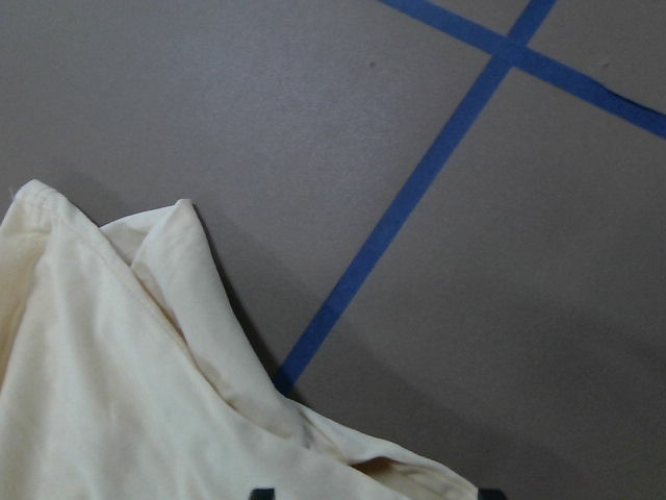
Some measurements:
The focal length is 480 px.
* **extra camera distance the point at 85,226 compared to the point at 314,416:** 4.4 centimeters
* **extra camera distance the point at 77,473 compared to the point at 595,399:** 5.2 centimeters
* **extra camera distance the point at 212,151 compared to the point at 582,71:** 4.5 centimeters
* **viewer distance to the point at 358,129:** 22.8 centimeters
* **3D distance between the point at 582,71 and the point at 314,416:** 18.7 centimeters
